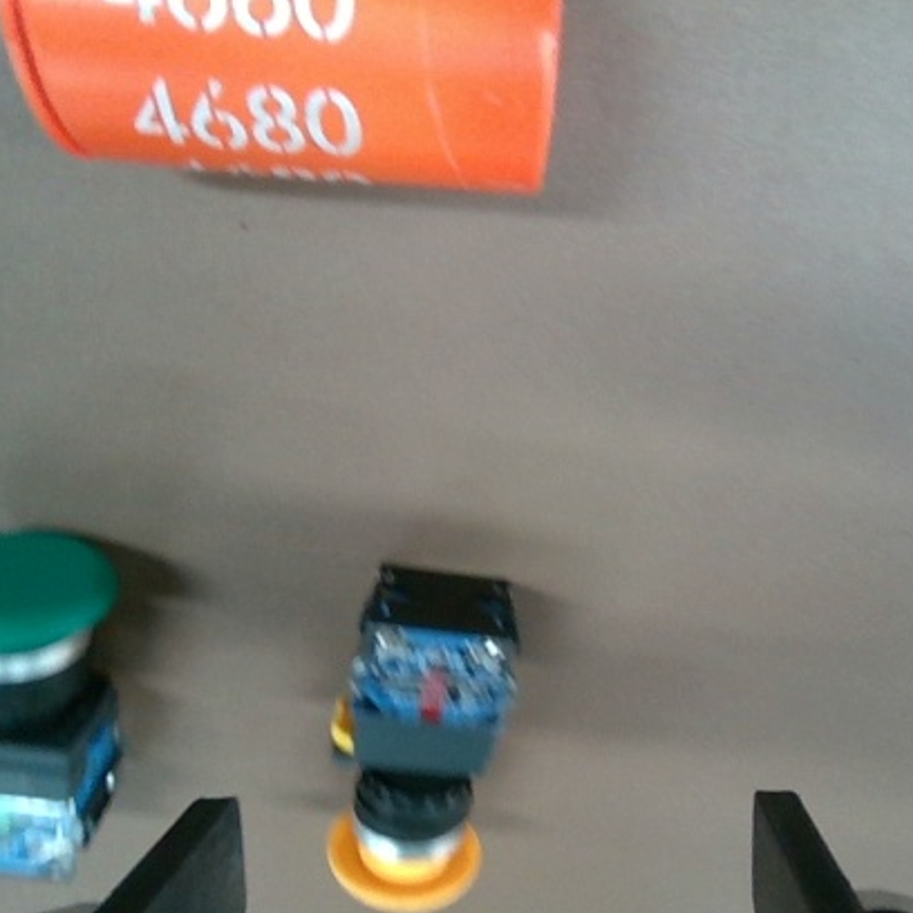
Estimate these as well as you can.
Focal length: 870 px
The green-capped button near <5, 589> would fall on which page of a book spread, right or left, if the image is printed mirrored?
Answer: right
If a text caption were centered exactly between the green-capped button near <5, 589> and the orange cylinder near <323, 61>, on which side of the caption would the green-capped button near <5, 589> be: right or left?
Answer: left
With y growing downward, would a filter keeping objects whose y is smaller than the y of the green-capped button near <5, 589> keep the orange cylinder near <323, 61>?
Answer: yes
